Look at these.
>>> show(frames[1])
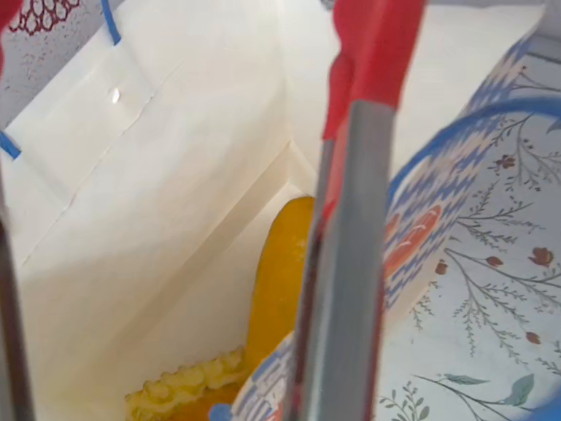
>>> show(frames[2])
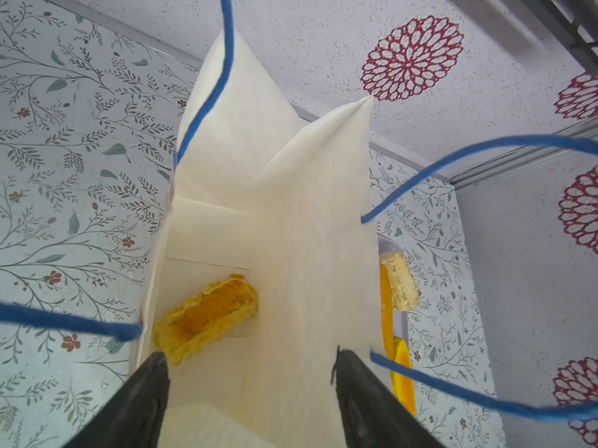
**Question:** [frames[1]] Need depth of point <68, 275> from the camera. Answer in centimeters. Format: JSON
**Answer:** {"answer_cm": 26.2}

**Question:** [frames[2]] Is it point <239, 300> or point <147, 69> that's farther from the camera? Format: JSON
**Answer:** {"answer": "point <147, 69>"}

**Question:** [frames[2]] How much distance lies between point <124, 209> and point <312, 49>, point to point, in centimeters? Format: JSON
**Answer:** {"answer_cm": 43.6}

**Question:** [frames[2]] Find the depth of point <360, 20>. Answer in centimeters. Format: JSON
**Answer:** {"answer_cm": 45.6}

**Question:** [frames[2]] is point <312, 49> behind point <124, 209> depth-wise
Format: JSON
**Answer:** {"answer": true}

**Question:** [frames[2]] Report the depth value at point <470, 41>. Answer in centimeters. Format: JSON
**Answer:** {"answer_cm": 50.8}

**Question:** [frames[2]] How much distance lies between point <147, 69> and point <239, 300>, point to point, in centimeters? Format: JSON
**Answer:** {"answer_cm": 39.8}

